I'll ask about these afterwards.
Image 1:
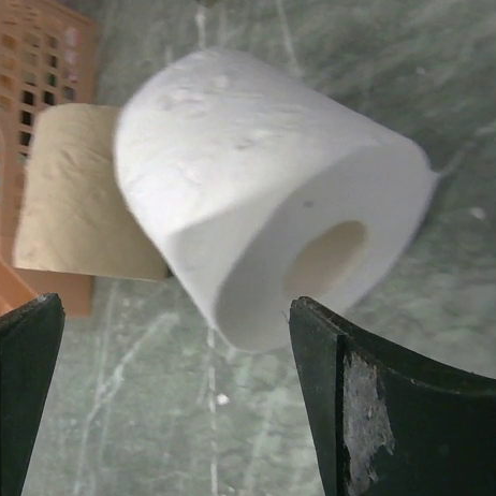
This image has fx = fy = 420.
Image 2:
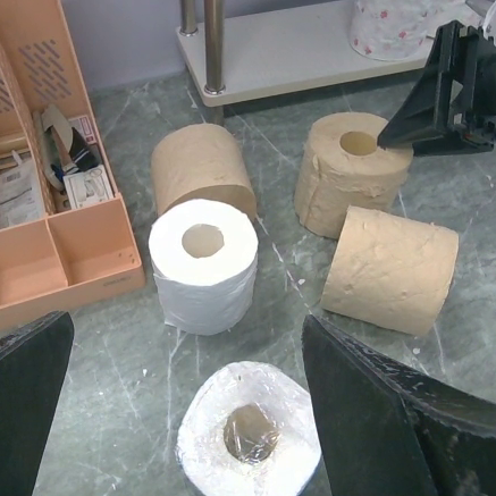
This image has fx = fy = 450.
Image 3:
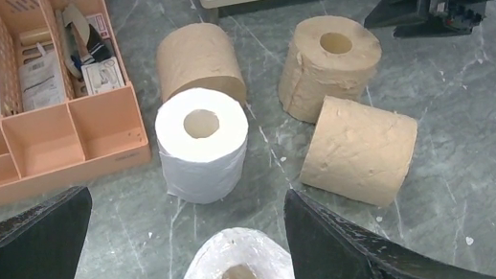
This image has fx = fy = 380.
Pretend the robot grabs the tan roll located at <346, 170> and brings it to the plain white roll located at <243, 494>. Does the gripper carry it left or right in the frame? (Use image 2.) left
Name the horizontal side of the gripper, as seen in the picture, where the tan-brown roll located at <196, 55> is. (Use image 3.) left
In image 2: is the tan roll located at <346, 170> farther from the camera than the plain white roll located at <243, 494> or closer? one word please farther
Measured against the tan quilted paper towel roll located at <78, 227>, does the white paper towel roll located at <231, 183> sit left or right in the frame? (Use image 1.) right
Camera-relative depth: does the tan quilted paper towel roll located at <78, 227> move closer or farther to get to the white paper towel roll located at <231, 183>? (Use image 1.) closer
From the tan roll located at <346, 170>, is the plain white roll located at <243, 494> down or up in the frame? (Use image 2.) down
